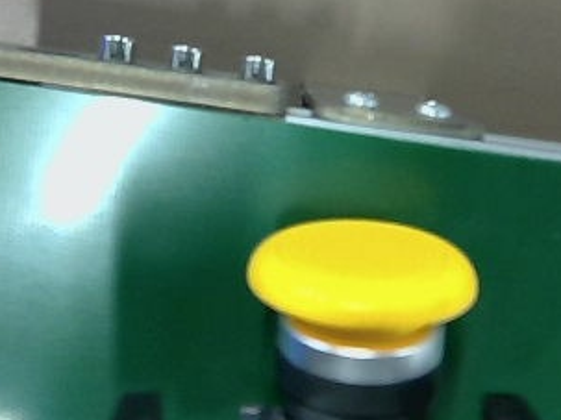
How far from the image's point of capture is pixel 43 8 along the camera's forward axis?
0.791ft

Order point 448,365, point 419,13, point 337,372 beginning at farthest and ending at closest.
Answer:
point 419,13 > point 448,365 > point 337,372

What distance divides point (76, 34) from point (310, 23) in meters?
0.067

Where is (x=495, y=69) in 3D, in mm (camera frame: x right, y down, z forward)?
(62, -41, 244)

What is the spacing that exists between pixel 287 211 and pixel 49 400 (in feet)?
0.219

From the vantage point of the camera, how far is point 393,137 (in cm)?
17.8

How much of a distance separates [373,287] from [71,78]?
0.074 meters

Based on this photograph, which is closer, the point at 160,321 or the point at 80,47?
the point at 160,321

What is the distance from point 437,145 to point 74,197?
0.252 ft

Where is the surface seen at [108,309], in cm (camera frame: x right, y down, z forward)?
(-3.7, 2.1, 18.6)

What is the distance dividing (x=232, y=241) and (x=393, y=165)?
3.8 cm

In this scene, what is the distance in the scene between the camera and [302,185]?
0.592 ft

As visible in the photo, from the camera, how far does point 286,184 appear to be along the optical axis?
0.591 feet

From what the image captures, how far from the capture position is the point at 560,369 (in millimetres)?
190

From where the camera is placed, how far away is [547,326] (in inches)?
7.38

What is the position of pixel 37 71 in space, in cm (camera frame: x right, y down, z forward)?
(-5.0, -2.9, 17.4)

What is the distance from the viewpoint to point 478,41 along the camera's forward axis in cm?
24.3

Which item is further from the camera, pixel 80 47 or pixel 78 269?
pixel 80 47

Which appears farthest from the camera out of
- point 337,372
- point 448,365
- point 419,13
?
point 419,13

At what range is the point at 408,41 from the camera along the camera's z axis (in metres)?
0.243

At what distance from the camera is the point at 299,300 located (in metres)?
0.168

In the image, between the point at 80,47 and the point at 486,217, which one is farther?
the point at 80,47

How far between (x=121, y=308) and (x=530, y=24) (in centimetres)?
14.0
